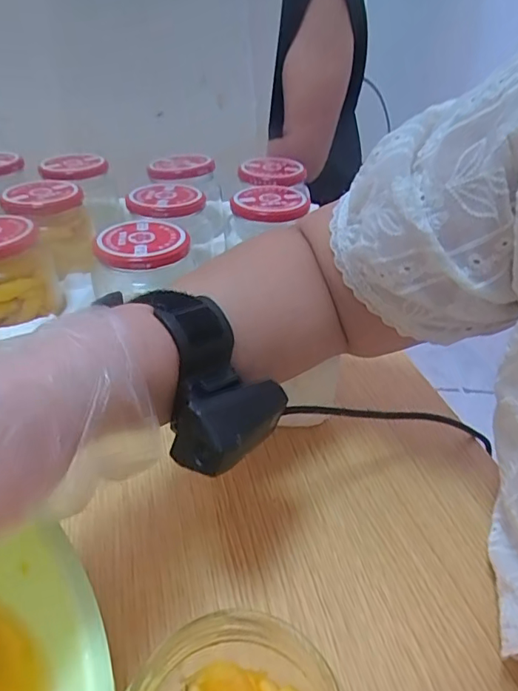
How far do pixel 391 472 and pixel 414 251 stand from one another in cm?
17.9

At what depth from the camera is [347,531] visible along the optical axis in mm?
343

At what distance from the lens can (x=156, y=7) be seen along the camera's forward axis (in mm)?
441

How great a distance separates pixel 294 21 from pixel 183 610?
756 millimetres

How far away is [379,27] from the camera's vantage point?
0.873 metres

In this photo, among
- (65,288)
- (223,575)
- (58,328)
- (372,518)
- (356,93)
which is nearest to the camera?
(58,328)

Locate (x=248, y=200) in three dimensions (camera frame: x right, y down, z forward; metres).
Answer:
(-0.010, -0.129, 0.456)

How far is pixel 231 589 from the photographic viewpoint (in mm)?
303

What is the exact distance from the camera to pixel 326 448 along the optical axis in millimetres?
393

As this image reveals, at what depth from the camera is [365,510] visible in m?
0.357

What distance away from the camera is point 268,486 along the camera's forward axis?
0.360 m

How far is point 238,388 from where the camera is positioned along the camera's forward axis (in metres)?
0.276

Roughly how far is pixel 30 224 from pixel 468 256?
0.321 m

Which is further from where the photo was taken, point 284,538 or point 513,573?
point 284,538

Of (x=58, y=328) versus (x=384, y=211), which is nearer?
(x=58, y=328)

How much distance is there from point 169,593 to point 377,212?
0.248 metres

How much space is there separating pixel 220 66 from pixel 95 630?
66.3cm

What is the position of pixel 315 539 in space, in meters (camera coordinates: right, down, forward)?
(0.037, 0.126, 0.333)

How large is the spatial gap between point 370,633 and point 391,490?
0.353 feet

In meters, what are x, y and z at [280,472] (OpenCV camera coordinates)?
(0.015, 0.091, 0.371)

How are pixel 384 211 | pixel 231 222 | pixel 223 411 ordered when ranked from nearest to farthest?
pixel 223 411 < pixel 384 211 < pixel 231 222

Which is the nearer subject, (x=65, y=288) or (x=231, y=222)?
(x=65, y=288)

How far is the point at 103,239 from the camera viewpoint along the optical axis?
0.384 metres
